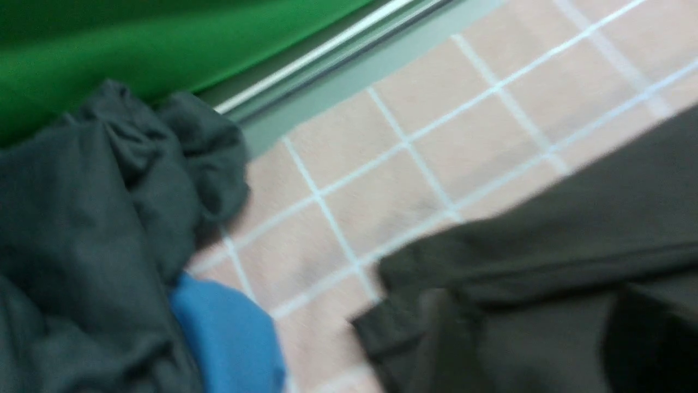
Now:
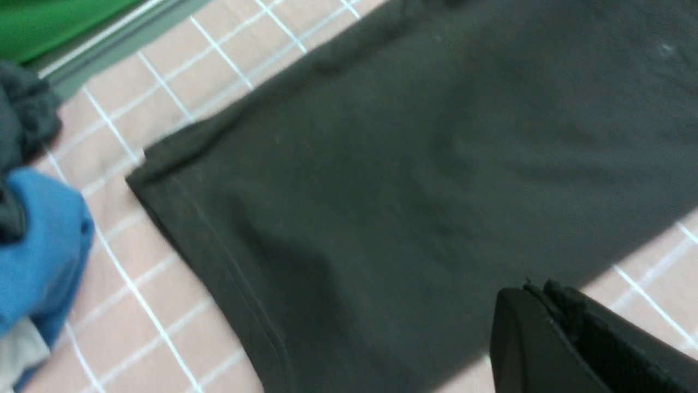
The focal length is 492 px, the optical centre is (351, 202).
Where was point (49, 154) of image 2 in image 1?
[227, 240]
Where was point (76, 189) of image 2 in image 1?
[265, 307]
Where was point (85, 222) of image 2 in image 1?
[278, 372]
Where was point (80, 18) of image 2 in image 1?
[290, 29]
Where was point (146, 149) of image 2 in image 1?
[379, 261]
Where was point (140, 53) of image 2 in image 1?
[373, 92]
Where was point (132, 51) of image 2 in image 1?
[361, 87]
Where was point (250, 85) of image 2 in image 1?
[558, 166]
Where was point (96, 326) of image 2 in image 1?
out of view
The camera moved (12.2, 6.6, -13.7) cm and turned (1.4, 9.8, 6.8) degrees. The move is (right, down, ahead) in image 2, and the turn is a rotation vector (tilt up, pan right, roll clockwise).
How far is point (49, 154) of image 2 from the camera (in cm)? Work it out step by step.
In image 1: (227, 240)
Lens distortion: small
Corrected for the turn = (227, 240) rotated by (-1.4, -9.8, -6.8) degrees = (139, 275)
Shift in y = 275 - 154 = 121 px
Pixels from centre = 275 - 202 = 73 px
Depth = (focal length × move down - pixels from centre × move ahead) / shift = (492 × 6.6 - 73 × (-13.7)) / 121 = (3247.2 - (-1000.1)) / 121 = 4247.3 / 121 = 35.1 cm
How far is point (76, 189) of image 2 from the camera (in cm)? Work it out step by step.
In image 1: (265, 307)
Lens distortion: small
Corrected for the turn = (265, 307) rotated by (-1.4, -9.8, -6.8) degrees = (189, 340)
Shift in y = 340 - 189 = 151 px
Pixels from centre = 340 - 202 = 138 px
Depth = (focal length × move down - pixels from centre × move ahead) / shift = (492 × 6.6 - 138 × (-13.7)) / 151 = (3247.2 - (-1890.6)) / 151 = 5137.8 / 151 = 34.0 cm
